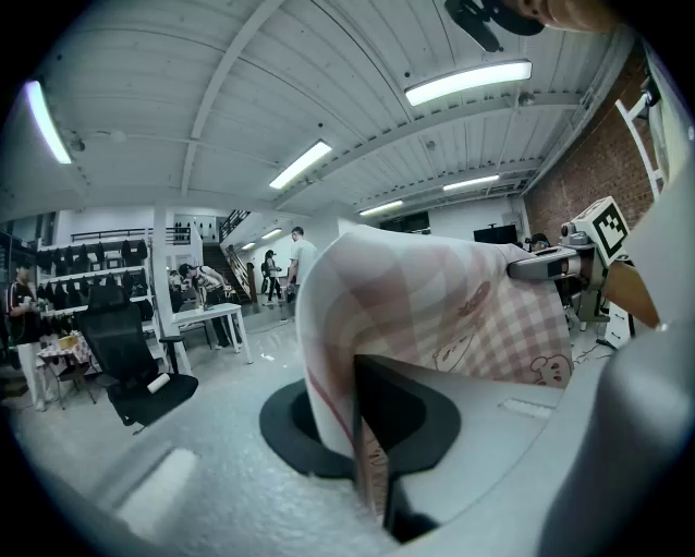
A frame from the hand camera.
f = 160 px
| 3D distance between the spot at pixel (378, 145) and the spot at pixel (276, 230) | 3.65 meters |
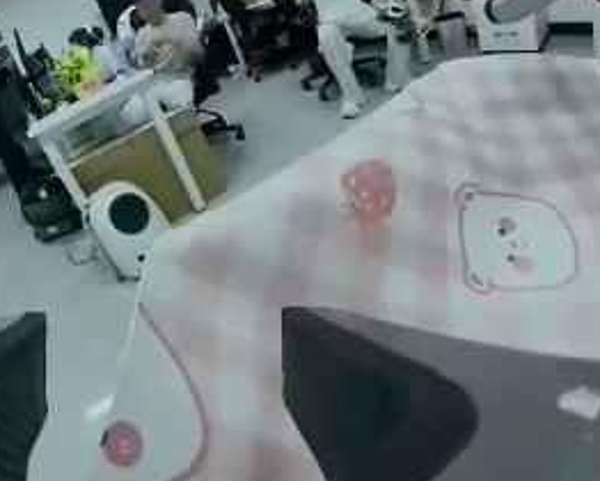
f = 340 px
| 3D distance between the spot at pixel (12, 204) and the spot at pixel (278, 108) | 2.56 meters |
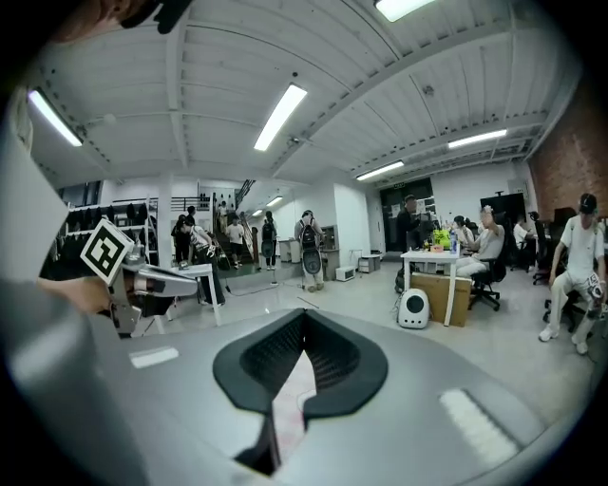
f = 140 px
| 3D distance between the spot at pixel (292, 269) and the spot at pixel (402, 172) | 4.08 meters |
